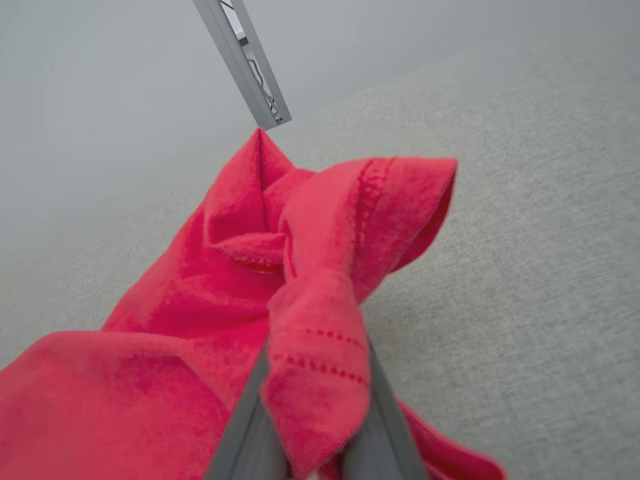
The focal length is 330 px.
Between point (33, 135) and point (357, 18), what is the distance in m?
0.641

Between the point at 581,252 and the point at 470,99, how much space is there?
165 mm

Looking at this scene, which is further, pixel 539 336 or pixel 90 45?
pixel 90 45

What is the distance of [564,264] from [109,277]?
0.288 meters

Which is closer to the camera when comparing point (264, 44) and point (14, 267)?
point (14, 267)

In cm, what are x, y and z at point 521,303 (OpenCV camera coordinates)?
(8.2, 2.6, 13.7)

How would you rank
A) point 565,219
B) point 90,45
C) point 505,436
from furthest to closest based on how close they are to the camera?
point 90,45 → point 565,219 → point 505,436

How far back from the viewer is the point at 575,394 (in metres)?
0.111

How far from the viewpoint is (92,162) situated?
25.77 inches

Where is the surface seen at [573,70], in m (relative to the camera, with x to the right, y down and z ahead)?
(0.192, -0.128, 0.246)

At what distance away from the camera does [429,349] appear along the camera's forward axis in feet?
0.445

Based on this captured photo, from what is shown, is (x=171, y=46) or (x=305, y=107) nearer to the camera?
(x=171, y=46)

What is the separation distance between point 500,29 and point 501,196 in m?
0.566

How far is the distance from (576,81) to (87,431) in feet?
1.176

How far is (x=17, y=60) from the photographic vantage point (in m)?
0.516

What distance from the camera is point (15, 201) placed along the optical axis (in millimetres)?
693

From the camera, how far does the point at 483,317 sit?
13.7cm

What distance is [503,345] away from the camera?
0.422 feet

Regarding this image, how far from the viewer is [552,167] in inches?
7.13

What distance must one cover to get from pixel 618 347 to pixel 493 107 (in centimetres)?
18.5

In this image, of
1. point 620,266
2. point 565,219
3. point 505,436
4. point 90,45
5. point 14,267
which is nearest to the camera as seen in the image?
point 505,436

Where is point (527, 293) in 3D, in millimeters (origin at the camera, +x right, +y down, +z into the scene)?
(86, 22, 139)

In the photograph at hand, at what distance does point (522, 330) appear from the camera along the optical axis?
130 millimetres
